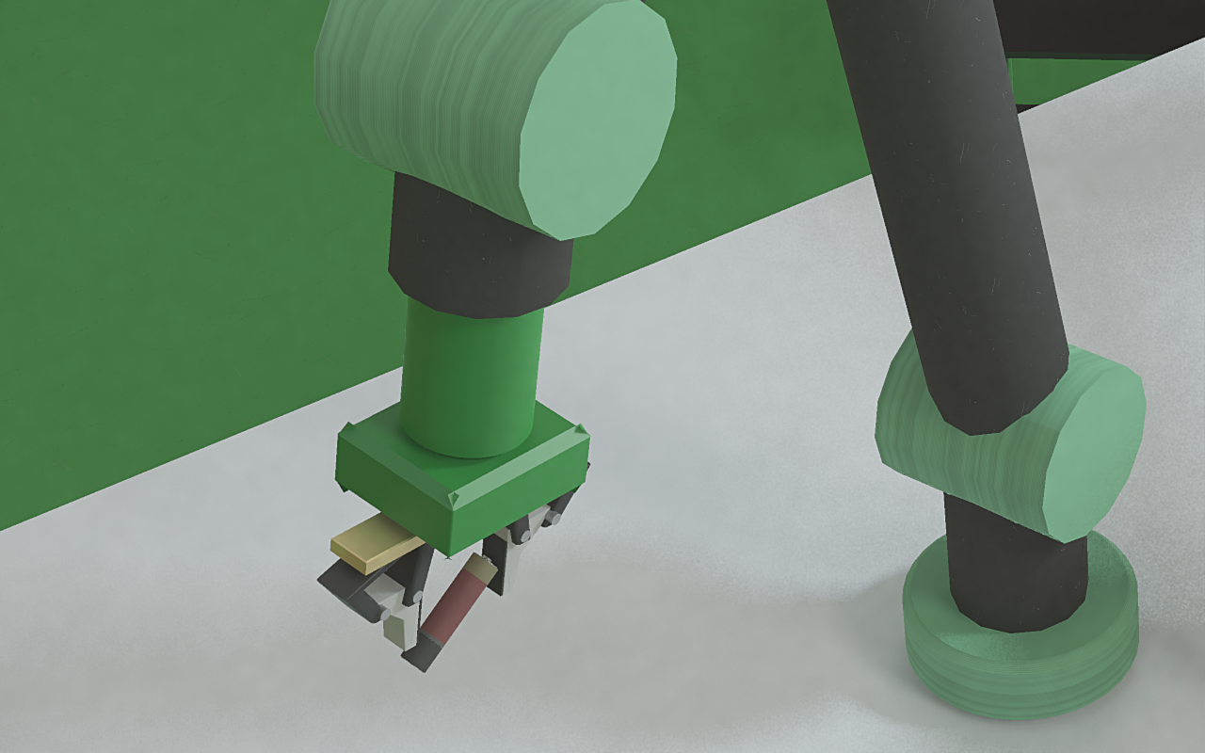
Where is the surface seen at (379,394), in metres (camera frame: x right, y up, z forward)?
(-0.108, -0.009, 1.877)

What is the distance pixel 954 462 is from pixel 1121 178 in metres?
0.395

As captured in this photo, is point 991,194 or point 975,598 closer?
point 991,194

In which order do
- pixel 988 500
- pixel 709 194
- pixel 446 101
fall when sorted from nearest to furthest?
pixel 446 101
pixel 988 500
pixel 709 194

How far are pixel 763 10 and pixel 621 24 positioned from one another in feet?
8.428

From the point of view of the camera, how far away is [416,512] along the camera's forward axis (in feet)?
4.155

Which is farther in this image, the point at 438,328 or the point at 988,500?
the point at 988,500

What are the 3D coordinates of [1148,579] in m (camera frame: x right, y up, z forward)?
(0.242, -0.090, 1.720)

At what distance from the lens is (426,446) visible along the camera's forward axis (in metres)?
1.267

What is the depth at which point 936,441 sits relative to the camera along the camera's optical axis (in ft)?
5.231

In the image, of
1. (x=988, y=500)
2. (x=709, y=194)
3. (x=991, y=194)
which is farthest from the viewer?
(x=709, y=194)

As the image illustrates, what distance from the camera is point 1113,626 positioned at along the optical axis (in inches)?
64.97

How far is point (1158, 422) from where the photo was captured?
1.800m

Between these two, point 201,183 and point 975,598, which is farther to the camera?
point 201,183

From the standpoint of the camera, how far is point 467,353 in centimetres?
124.1

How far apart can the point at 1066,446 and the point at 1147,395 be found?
0.257 metres

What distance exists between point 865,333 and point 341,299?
1623 mm

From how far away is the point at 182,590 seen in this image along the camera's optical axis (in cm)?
178.3

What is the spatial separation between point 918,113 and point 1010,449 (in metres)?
0.191

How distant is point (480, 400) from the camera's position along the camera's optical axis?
1252 mm

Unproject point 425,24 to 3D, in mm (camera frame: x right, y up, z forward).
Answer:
(-54, 107, 1179)

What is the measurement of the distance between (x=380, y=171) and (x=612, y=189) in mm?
2405

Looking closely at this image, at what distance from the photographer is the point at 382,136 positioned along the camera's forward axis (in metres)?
1.196
